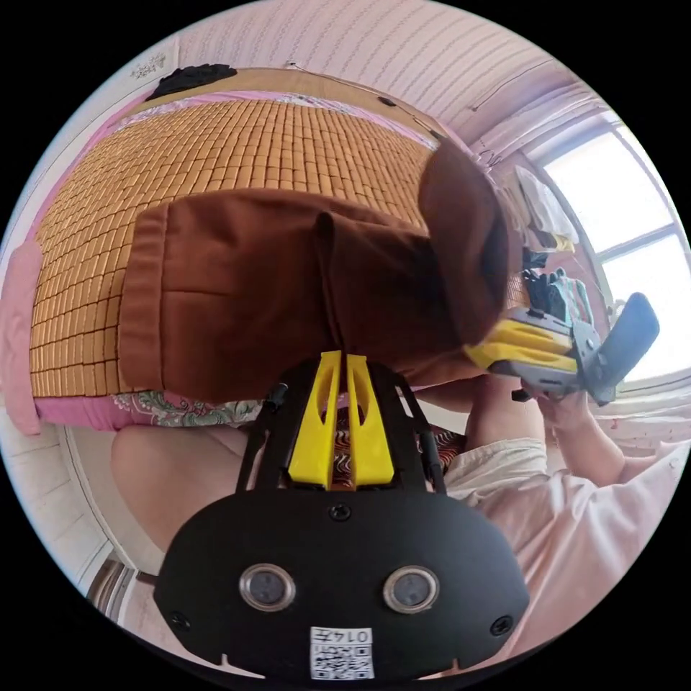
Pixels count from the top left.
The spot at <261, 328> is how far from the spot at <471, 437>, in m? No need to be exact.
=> roughly 0.45 m
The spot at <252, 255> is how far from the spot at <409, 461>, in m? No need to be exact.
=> roughly 0.23 m
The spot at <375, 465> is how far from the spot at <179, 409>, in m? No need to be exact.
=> roughly 0.27 m
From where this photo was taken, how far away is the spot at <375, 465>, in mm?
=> I'd say 64 mm.
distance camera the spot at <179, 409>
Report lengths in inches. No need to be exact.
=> 8 in.
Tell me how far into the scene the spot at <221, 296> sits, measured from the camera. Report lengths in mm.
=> Around 182 mm.
